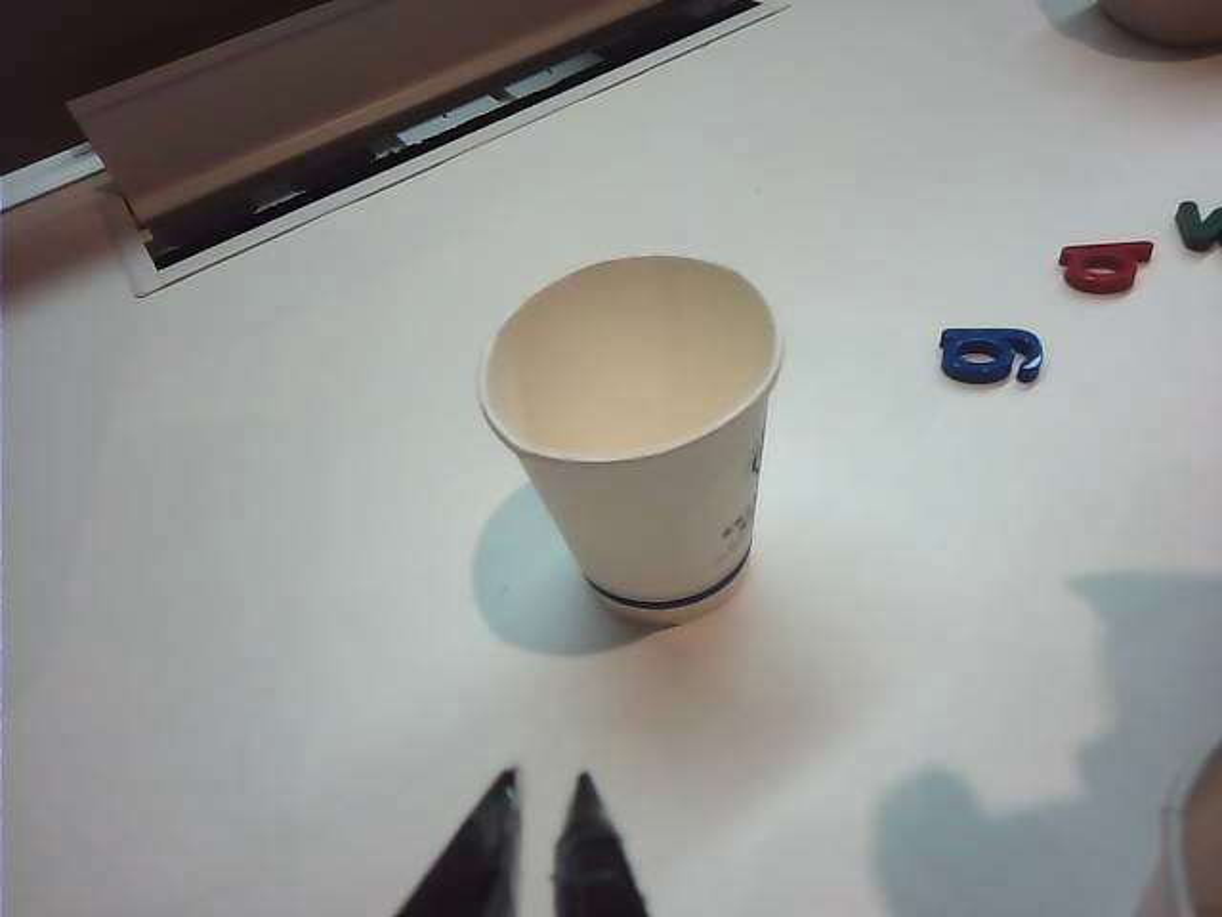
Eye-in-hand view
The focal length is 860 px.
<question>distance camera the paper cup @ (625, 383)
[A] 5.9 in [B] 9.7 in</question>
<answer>[B] 9.7 in</answer>
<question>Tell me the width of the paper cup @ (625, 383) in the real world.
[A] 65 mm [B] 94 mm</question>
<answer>[A] 65 mm</answer>
